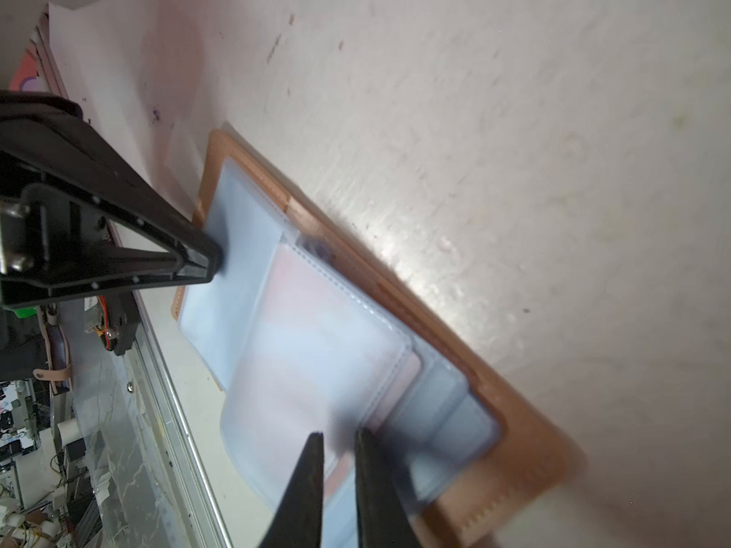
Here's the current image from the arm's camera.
Estimate how far from the lens the spot at pixel (508, 55) is. Answer in centimetres.
6.3
Let me know the depth of the spot at pixel (8, 368). Answer in centimetres.
84.8
Camera distance of the spot at pixel (187, 301) (centimetres)?
16.6
How much distance separates the camera from the spot at pixel (416, 337) (centimetres)?
8.1
Need depth of the spot at pixel (82, 254) from the camera. Answer in centimetres.
12.8
Range to the spot at pixel (178, 39) (centimetres)?
14.1
